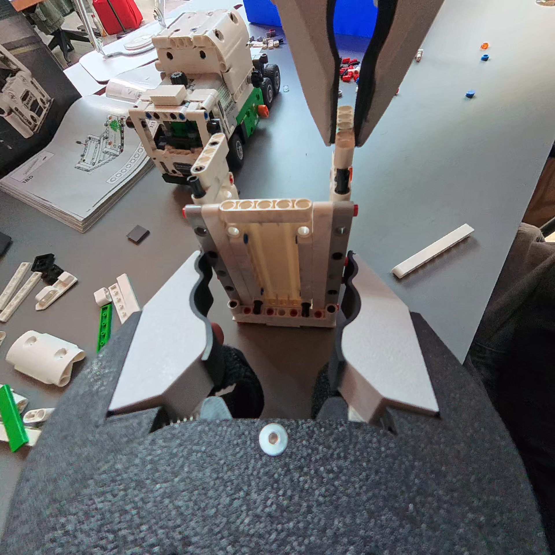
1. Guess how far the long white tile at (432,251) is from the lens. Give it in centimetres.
17.2
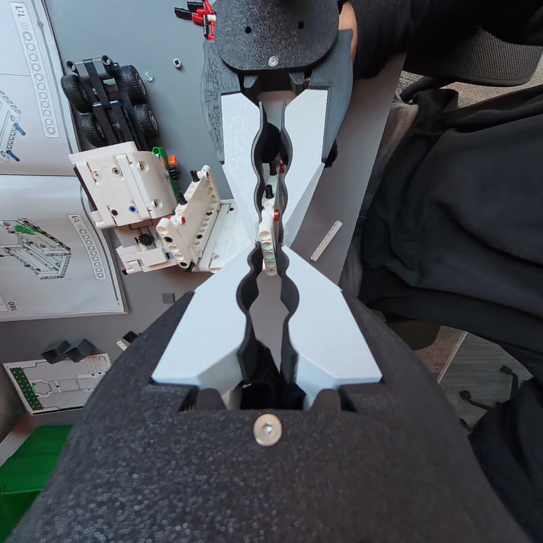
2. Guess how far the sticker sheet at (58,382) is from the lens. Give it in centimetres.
37.7
